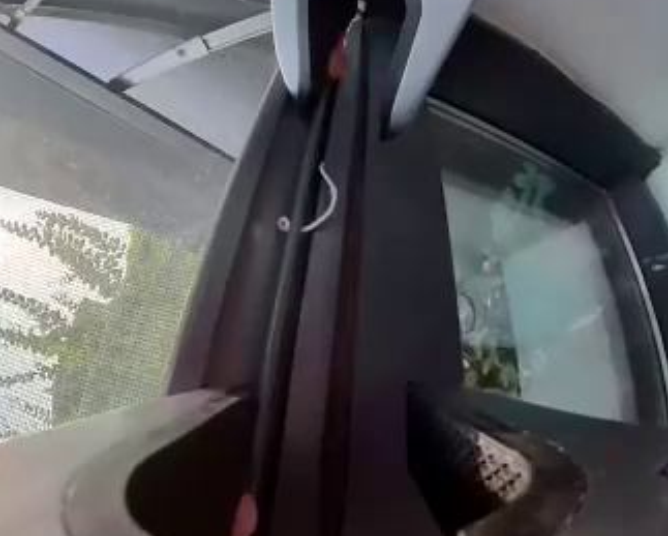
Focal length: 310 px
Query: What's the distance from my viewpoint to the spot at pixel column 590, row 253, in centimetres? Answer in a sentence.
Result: Along the camera's viewing axis, the spot at pixel column 590, row 253 is 54 centimetres out.
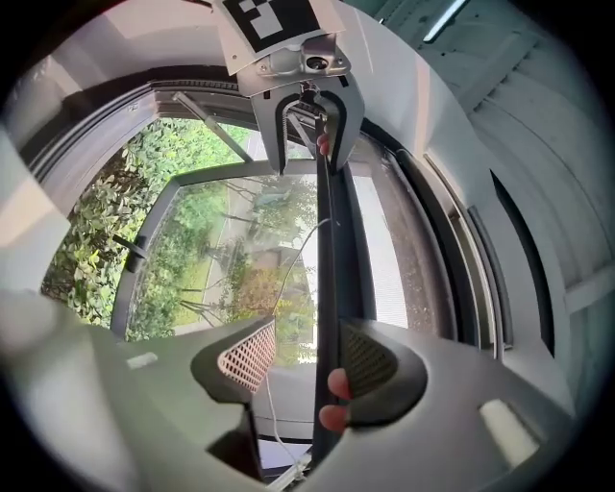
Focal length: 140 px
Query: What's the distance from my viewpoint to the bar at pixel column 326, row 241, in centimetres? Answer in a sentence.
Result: Along the camera's viewing axis, the bar at pixel column 326, row 241 is 13 centimetres out.
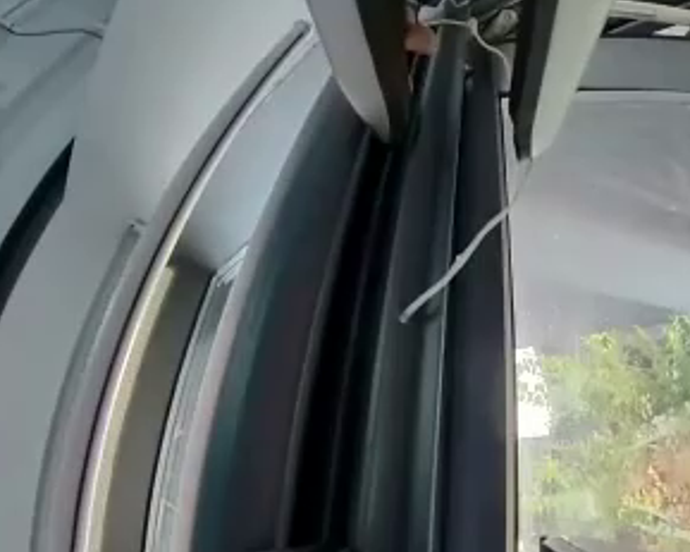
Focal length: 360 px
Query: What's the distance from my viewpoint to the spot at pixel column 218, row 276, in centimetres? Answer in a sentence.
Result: Along the camera's viewing axis, the spot at pixel column 218, row 276 is 81 centimetres out.
